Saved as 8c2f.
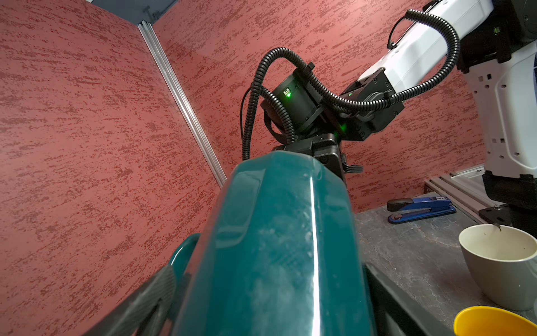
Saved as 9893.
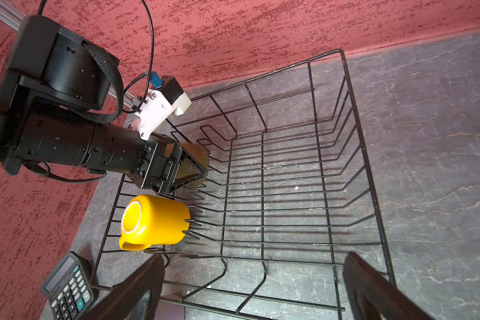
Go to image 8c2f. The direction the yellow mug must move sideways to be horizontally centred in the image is left.
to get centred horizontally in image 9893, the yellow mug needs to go right.
